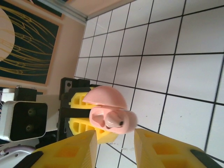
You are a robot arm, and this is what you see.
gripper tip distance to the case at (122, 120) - 0.9 in.
